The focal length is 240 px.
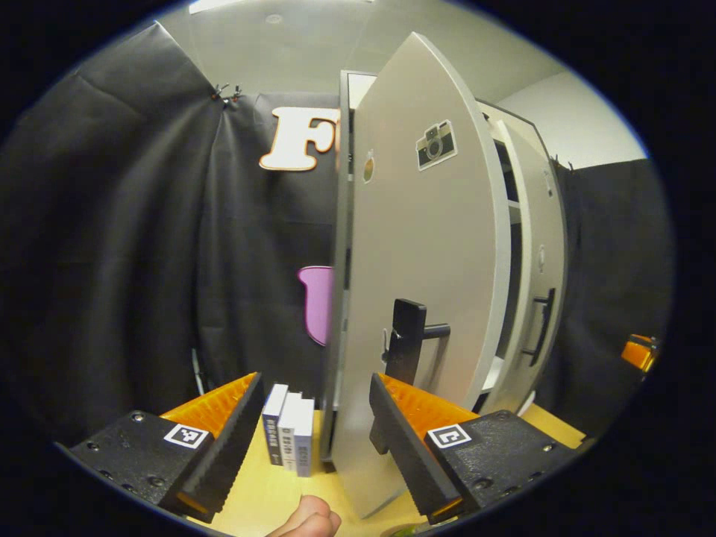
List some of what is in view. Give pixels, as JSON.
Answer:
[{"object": "yellow tabletop", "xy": [268, 492]}]

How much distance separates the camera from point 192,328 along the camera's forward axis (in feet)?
1.797

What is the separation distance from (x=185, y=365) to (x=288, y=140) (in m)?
0.835

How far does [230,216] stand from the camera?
0.627m

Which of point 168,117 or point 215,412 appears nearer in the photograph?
point 215,412

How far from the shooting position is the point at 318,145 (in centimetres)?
64.7

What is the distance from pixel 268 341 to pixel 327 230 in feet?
1.422

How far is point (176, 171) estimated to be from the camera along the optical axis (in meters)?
0.441

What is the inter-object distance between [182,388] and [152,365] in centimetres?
15.3

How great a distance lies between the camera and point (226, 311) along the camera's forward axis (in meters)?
0.625

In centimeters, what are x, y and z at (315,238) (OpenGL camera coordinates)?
(-12.3, 10.0, -68.0)

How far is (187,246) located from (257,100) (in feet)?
2.136

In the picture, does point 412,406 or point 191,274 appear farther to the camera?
point 191,274

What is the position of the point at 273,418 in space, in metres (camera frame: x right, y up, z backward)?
(-0.159, -0.354, -0.377)

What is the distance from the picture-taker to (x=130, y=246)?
1.060ft

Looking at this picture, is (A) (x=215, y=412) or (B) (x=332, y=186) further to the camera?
(B) (x=332, y=186)

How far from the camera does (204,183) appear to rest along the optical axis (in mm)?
575

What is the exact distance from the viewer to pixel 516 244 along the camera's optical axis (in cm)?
55.5
